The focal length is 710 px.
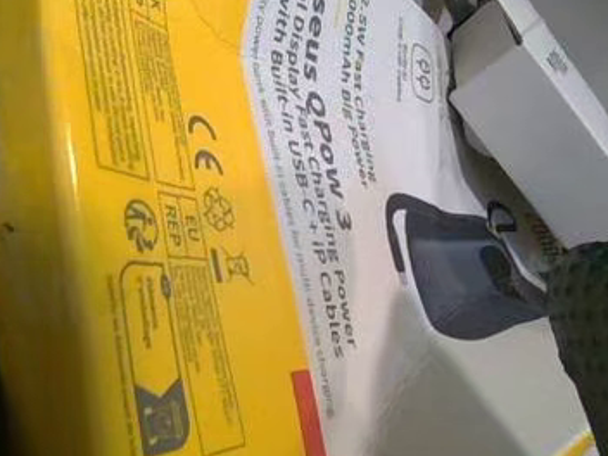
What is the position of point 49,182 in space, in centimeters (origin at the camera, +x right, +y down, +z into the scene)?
(-2.3, -0.4, 6.2)

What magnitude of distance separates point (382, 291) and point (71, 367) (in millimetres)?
64

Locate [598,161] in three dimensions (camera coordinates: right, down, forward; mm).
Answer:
(75, -17, 182)

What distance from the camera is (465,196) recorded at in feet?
0.531

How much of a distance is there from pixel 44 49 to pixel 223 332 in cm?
3.4

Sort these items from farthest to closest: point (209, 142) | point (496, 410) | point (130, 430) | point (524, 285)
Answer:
point (524, 285) > point (496, 410) > point (209, 142) > point (130, 430)

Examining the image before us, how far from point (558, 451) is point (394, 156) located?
61mm

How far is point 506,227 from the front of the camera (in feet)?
0.576

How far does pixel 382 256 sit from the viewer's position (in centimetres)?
12.1

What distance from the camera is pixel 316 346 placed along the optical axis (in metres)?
0.094

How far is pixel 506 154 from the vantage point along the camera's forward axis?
7.17 inches

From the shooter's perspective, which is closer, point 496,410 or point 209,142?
point 209,142

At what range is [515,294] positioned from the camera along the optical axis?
0.523ft

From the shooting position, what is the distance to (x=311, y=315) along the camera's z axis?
95 mm

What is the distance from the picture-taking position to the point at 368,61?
0.137 metres

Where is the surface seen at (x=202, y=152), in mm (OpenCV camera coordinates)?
(-12, -9, 82)

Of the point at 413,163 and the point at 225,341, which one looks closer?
the point at 225,341

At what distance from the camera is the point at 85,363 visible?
0.061 m

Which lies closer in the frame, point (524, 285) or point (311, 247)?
point (311, 247)

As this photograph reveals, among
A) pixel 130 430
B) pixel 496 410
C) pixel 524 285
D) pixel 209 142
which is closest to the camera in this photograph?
pixel 130 430

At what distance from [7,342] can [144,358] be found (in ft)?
0.042

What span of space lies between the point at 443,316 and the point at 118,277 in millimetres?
79
